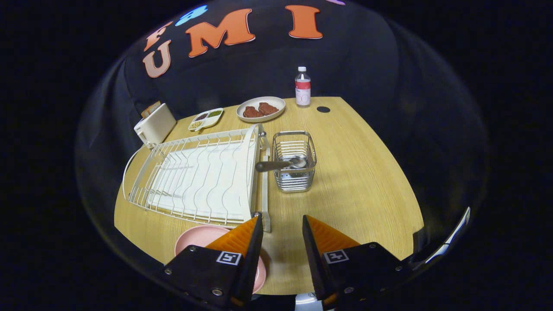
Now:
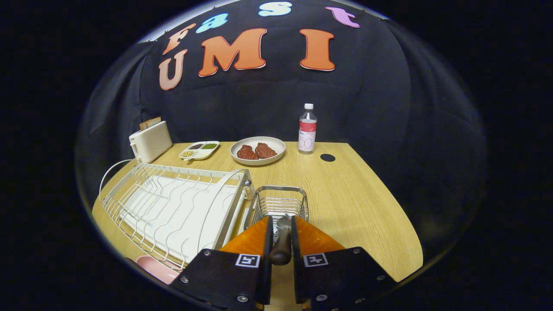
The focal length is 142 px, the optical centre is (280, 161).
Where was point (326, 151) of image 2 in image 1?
[321, 104]
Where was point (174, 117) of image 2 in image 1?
[170, 98]
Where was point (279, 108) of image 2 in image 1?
[273, 71]
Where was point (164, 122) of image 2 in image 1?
[164, 104]
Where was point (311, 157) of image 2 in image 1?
[309, 110]
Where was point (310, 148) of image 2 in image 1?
[307, 102]
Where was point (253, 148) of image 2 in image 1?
[256, 108]
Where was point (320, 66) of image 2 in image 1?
[308, 35]
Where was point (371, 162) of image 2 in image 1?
[364, 114]
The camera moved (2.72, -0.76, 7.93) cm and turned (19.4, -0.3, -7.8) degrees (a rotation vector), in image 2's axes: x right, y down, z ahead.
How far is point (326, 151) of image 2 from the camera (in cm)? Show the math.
Match in image 1: (321, 104)
Lens distortion: too large to triangulate
Depth ≈ 51.4 cm
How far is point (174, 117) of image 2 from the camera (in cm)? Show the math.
Match in image 1: (170, 98)
Lens distortion: too large to triangulate
Depth ≈ 62.1 cm
